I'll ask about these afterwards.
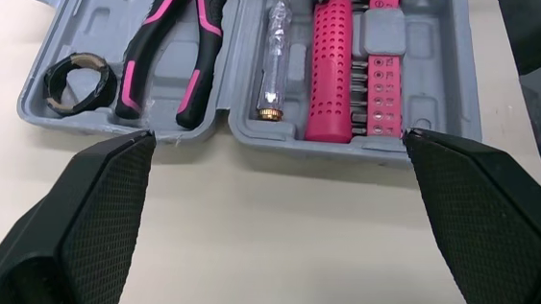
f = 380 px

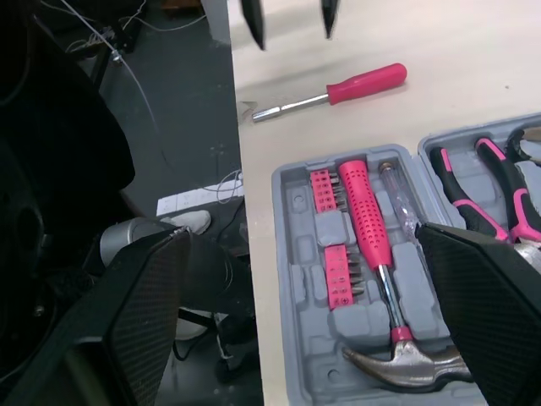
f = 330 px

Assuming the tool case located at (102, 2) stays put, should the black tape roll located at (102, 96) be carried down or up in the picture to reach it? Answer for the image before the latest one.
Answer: Up.
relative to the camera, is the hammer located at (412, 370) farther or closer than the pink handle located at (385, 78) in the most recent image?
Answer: Closer.
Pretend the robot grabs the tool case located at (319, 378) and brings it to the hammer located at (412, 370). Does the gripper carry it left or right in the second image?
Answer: Right.
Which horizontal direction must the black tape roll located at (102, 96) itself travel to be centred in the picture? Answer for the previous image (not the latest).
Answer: Right.
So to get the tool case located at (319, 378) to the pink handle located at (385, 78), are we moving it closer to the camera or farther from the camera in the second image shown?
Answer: Farther.
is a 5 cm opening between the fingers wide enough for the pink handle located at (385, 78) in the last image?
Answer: Yes.
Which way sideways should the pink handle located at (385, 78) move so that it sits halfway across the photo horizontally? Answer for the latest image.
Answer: Left.
